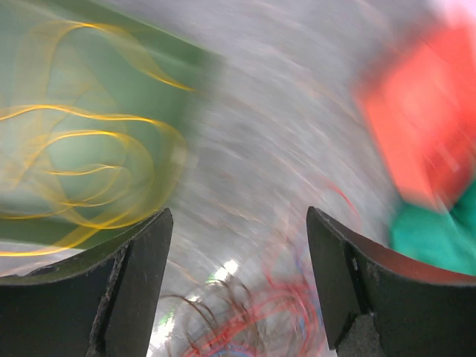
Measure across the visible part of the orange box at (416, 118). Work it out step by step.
True size ≈ 24.3 cm
Endpoints: (416, 47), (416, 203)
Apparent size = 203 - 47 = 156 px
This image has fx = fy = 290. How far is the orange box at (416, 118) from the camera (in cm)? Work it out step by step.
Distance = focal length * true size / apparent size = 290 * 24.3 / 156 = 45.2 cm
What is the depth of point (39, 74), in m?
0.24
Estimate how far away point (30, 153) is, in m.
0.25
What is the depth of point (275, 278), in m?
0.40
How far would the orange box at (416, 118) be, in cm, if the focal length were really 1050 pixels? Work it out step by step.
Distance = focal length * true size / apparent size = 1050 * 24.3 / 156 = 163.6 cm
